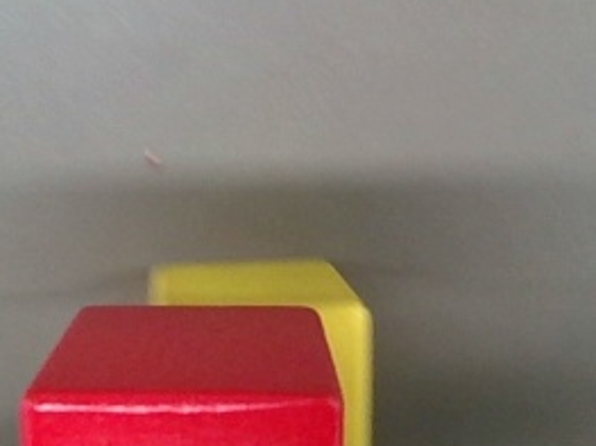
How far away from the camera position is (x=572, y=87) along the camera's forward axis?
24.3 cm

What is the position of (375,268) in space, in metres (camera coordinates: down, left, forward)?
(0.012, -0.021, 0.245)

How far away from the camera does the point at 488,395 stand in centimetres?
25.7

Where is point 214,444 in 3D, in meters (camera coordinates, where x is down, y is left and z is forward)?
(0.034, 0.013, 0.136)

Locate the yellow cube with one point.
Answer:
(356,376)

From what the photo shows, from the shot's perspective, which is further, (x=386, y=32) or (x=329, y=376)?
(x=386, y=32)

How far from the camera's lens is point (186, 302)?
0.210m

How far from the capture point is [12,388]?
0.236 meters

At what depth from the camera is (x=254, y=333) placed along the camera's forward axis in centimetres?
16.6

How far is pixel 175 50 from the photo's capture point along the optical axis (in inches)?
8.89

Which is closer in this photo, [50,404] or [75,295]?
[50,404]

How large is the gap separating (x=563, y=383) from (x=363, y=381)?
0.276 feet

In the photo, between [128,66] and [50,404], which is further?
[128,66]

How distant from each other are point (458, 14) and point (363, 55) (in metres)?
0.028

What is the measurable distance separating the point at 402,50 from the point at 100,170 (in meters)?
0.086

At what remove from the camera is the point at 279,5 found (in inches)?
8.96

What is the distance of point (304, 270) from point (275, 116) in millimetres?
42

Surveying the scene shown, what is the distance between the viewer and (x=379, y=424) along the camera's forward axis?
254 mm
